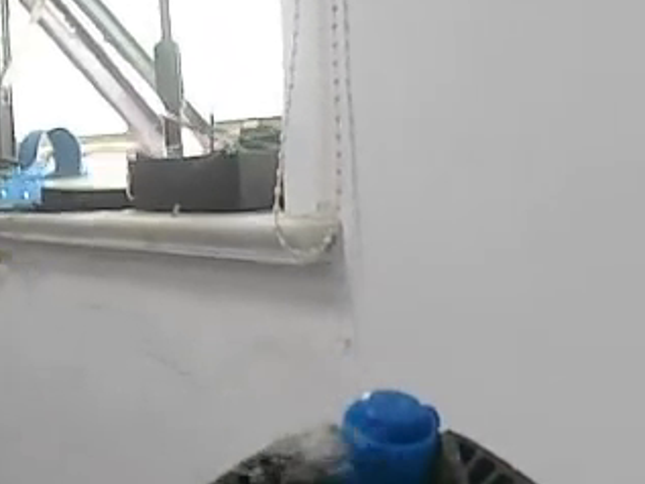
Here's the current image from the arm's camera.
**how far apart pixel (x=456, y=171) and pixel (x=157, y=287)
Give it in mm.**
approx. 325 mm

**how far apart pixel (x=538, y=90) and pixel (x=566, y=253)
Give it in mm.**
approx. 92 mm

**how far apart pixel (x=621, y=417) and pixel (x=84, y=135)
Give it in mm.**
approx. 775 mm

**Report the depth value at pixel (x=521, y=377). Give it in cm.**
approx. 52.3 cm

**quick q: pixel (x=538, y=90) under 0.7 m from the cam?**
yep

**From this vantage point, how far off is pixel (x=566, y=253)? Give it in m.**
approx. 0.495 m

